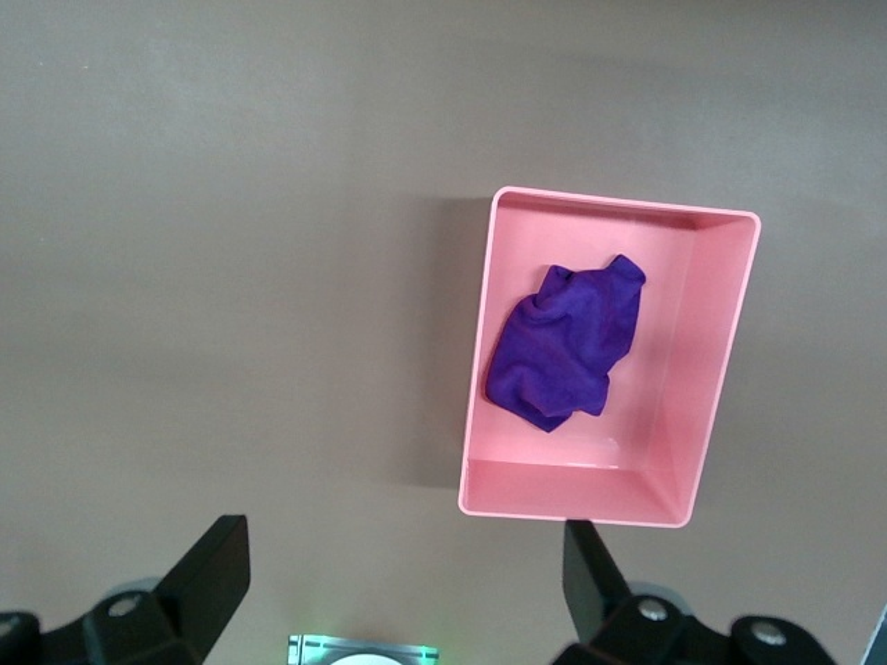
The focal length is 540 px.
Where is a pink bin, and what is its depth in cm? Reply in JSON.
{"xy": [627, 464], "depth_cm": 63.5}
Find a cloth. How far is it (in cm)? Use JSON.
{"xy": [568, 331], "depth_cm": 55.8}
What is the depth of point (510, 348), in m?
0.581
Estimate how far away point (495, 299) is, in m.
0.581
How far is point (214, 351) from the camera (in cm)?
58.7
